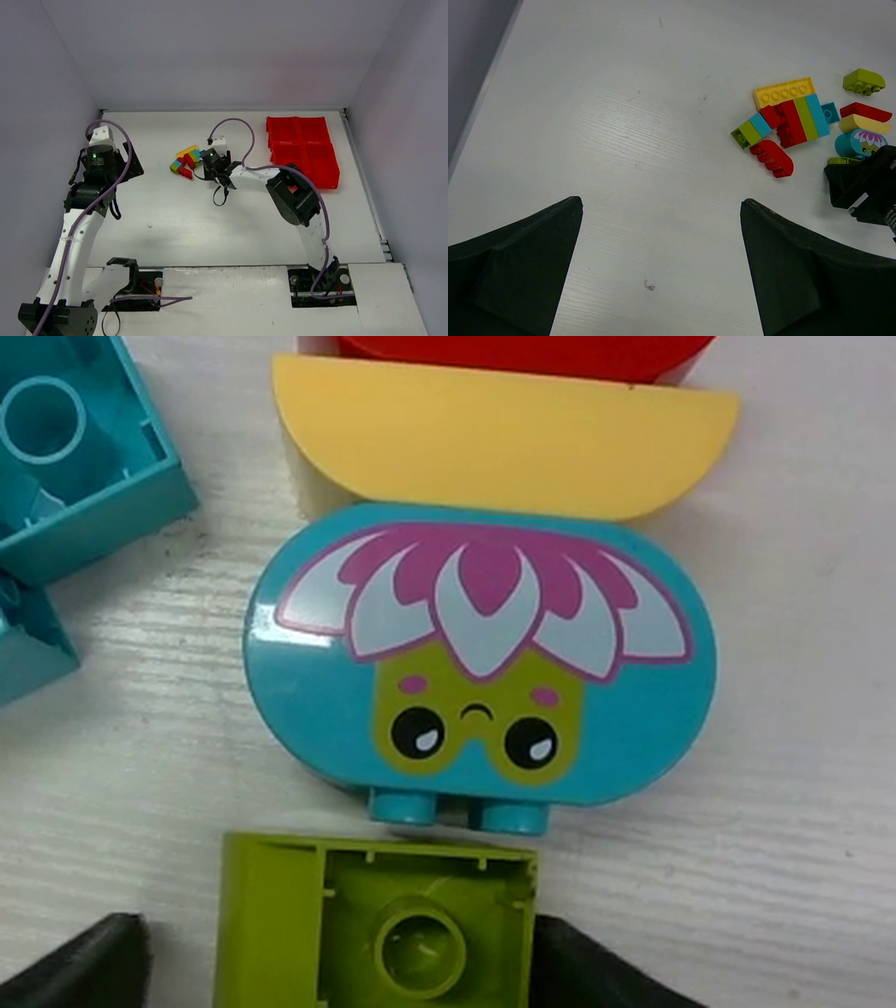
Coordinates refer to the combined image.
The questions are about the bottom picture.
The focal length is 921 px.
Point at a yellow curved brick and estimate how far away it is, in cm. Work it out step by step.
Location: (501, 429)
Edges: (287, 434), (711, 467)
Apparent size = sqrt((711 - 287)^2 + (467 - 434)^2) = 425 px
Real size: about 5.7 cm
Distance from the camera = focal length * real size / apparent size = 921 * 5.7 / 425 = 12.4 cm
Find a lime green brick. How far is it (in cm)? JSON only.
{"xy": [377, 982], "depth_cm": 13.4}
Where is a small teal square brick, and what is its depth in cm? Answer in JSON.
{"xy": [48, 425], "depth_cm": 13.8}
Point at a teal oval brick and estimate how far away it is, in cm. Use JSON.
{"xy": [482, 663], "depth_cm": 12.0}
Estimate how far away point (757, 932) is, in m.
0.150
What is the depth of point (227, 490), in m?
0.153
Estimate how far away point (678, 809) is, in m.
0.151
